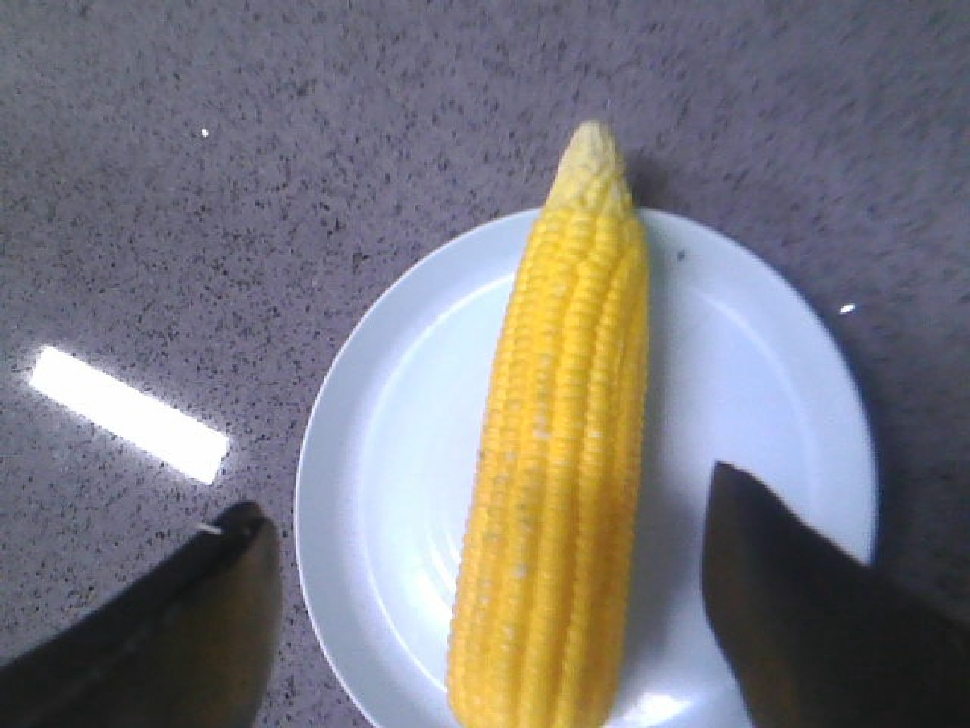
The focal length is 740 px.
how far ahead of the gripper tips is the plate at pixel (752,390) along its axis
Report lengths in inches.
4.3 in.
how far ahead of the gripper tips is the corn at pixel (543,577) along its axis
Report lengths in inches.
2.6 in.
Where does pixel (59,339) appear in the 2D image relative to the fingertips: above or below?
Above.
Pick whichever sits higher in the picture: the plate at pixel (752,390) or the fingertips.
The plate at pixel (752,390).
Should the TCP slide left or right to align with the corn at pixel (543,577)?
Right.
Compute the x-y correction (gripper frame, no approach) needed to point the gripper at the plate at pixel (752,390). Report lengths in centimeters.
Right: 7.8 cm; down: 2.1 cm.
